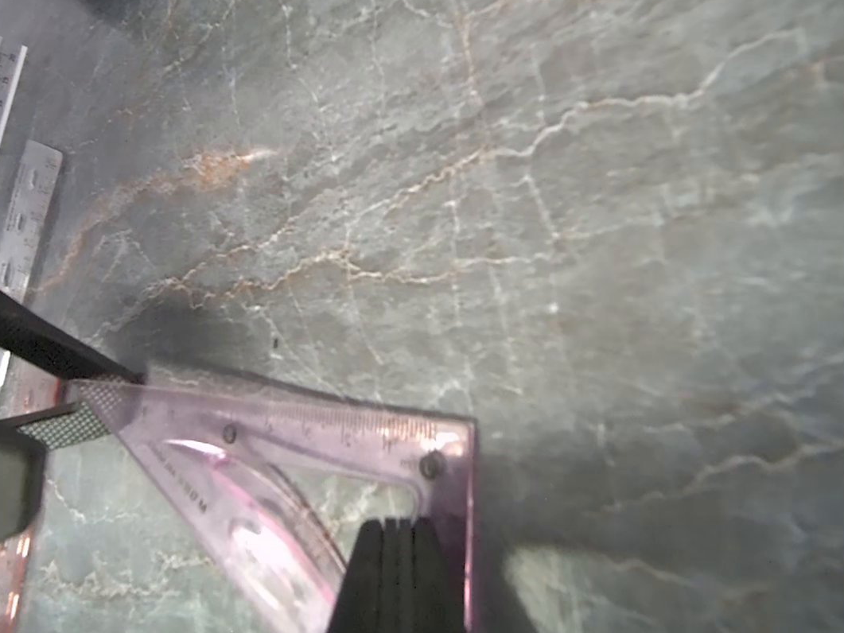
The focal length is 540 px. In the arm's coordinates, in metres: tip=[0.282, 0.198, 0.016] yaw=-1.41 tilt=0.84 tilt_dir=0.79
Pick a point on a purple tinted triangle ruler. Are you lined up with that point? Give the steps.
Purple tinted triangle ruler: pixel (281, 440)
Spot straight below the gripper: (417, 544)
Offset right in the image ≈ -0.035 m
Offset up in the image ≈ 0.016 m
Image right, in the arm's axes = (cos(yaw), sin(yaw)) = (cos(-1.41), sin(-1.41)) = (0.160, -0.987)
Image up, in the arm's axes = (-sin(yaw), cos(yaw)) = (0.987, 0.160)
Move = offset right × image right + offset up × image up = -0.035 × (0.160, -0.987) + 0.016 × (0.987, 0.160) = (0.010, 0.037) m
New position = tip + move = (0.282, 0.198) + (0.010, 0.037) = (0.292, 0.235) m
Length of the move = √(0.010² + 0.037²) = 0.038 m
Lined up (within 0.02 m)? 0.038 ≥ 0.02, so no
